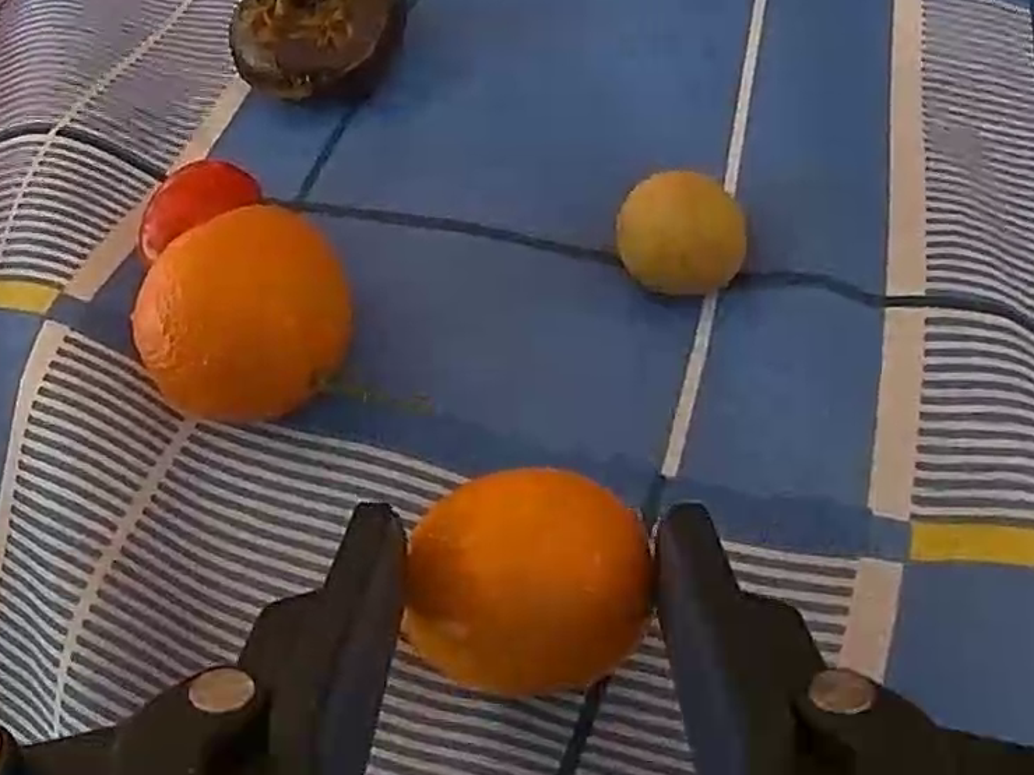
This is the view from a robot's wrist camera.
Which direction, right or left, gets the dark brown fruit at [317, 27] over to the bigger orange at [527, 569]?

right

What depth direction, closer to the camera or farther from it, takes the red tomato at [200, 190] to the bigger orange at [527, 569]?

closer

Could you work out how the small yellow fruit at [682, 235] must move to reach the red tomato at [200, 190], in terms of the camera's left/right, up/down and forward/back?

98 millimetres left, 11 millimetres up, 17 millimetres forward

is the bigger orange at [527, 569] closer to the camera than the dark brown fruit at [317, 27] or farther? one word please

closer

